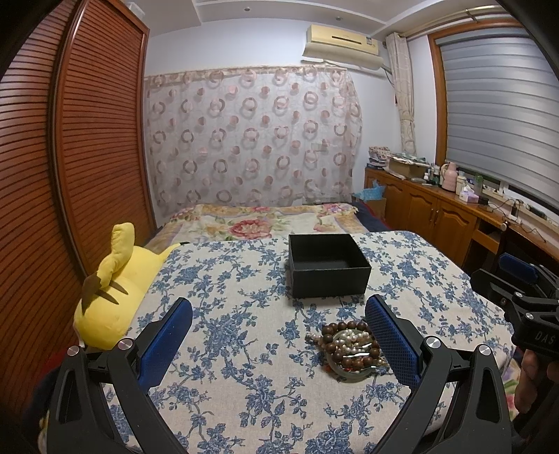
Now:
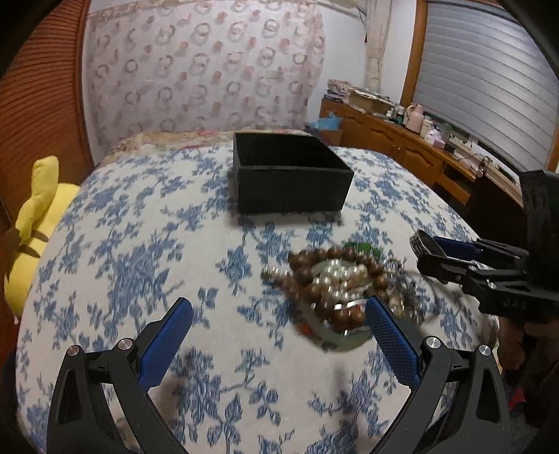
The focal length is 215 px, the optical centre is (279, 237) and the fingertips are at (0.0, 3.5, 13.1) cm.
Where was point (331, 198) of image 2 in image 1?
[356, 286]
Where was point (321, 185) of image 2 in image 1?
[349, 279]
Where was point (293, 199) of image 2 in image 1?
[330, 288]
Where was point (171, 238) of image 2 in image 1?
[248, 311]
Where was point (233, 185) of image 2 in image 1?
[289, 277]
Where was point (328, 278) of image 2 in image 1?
[343, 340]
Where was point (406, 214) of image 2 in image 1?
[419, 289]
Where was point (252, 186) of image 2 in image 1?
[302, 281]
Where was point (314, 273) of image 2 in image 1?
[335, 337]
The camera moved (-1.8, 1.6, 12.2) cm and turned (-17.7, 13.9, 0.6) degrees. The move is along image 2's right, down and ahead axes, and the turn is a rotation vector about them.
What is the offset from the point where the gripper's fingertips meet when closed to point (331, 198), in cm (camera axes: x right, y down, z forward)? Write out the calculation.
In image 1: (356, 286)
Lens distortion: too large to triangulate
Depth by eye ≈ 24.3 cm
Right of the camera ≈ 6.1 cm
Down from the camera ≈ -4.6 cm
From the fingertips = (right, down, depth) − fingertips = (6.1, -4.6, 24.3) − (0.0, 3.5, 13.1) = (6.1, -8.1, 11.2) cm
Would the fingertips close on that exact spot? no
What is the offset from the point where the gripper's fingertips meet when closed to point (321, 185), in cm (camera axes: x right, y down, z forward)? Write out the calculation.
In image 1: (349, 279)
Lens distortion: too large to triangulate
Depth by eye ≈ 22.7 cm
Right of the camera ≈ 4.7 cm
Down from the camera ≈ -5.6 cm
From the fingertips = (right, down, depth) − fingertips = (4.7, -5.6, 22.7) − (0.0, 3.5, 13.1) = (4.7, -9.1, 9.6) cm
Would the fingertips close on that exact spot? no
